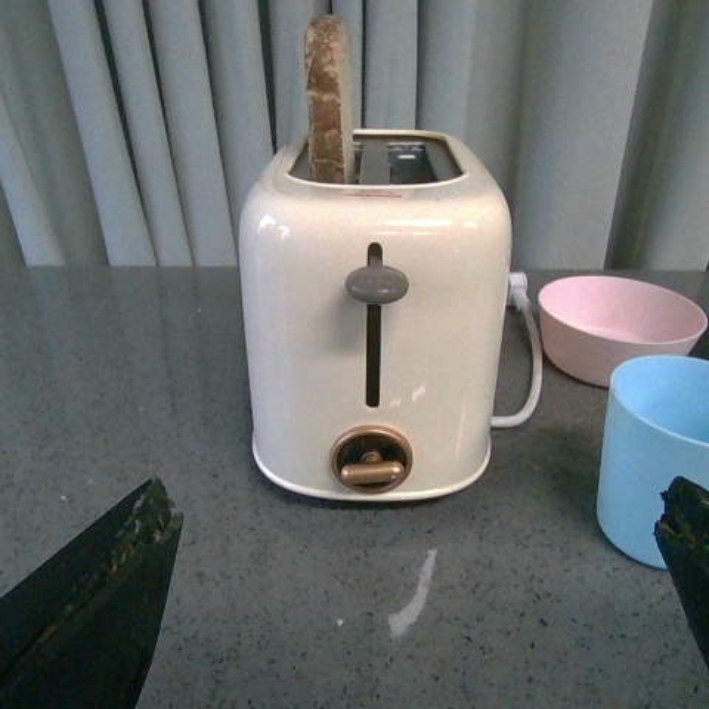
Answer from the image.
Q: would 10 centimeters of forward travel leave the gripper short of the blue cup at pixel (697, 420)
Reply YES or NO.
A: YES.
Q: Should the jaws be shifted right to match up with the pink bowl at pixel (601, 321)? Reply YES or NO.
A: YES.
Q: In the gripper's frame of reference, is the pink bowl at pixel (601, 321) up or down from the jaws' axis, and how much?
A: It's 14.5 centimeters down.
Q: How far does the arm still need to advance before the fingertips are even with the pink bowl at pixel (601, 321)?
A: I'd say 36.2 centimeters.
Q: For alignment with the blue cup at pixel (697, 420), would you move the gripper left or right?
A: From what I can see, right.
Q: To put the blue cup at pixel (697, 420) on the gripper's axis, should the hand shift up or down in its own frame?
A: The gripper should go down.
